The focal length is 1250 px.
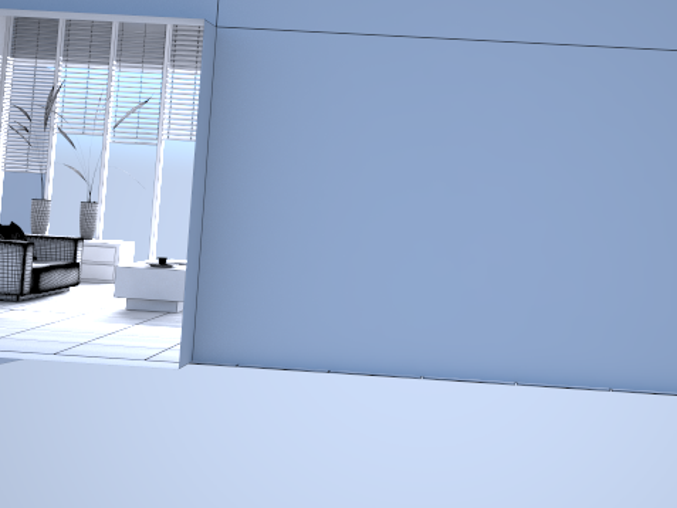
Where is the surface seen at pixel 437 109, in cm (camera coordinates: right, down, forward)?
(66, -95, 822)

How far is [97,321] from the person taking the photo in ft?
34.5

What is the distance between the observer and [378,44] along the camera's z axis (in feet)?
27.1

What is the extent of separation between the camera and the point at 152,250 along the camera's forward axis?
14.8m

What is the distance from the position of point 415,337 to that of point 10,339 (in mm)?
2904

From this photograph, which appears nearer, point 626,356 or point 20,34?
point 626,356

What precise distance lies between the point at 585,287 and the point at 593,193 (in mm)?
611

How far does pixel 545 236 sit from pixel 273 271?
1810 millimetres

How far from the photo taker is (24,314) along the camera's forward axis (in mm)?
10774

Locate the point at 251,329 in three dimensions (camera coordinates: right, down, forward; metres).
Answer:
(-0.56, 0.49, 8.42)

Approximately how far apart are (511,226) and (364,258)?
0.99m

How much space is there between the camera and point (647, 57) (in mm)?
8046

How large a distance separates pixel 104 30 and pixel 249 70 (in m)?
7.27

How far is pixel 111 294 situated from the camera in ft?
42.5

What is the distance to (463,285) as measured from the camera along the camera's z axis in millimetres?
8254

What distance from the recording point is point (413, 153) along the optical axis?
8.25 metres

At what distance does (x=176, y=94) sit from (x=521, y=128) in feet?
24.4

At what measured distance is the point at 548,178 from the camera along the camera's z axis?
8159 mm

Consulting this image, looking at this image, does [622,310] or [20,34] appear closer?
[622,310]

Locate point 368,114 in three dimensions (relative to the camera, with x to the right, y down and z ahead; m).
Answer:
(0.20, -0.92, 8.27)
